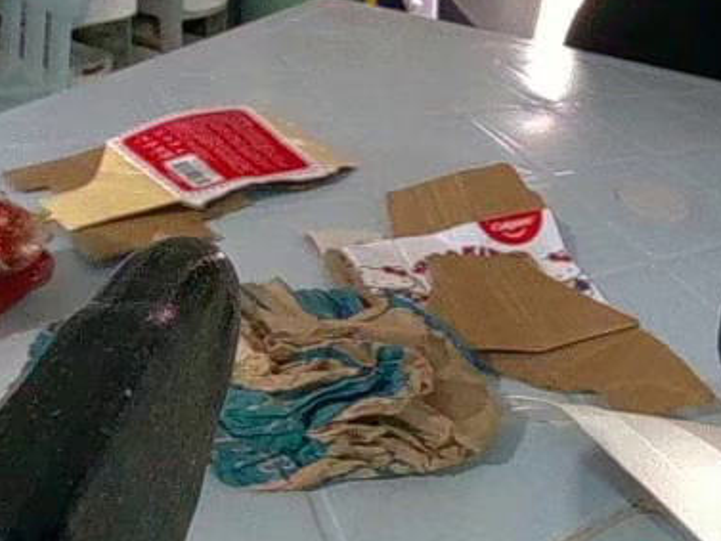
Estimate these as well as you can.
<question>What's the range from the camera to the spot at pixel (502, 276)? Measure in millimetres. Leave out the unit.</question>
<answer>345</answer>
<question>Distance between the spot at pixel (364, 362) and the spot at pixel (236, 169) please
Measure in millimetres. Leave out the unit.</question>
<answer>201</answer>
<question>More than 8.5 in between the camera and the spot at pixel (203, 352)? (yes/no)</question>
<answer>no</answer>
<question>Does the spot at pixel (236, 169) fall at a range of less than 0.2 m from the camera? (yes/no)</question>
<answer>no</answer>
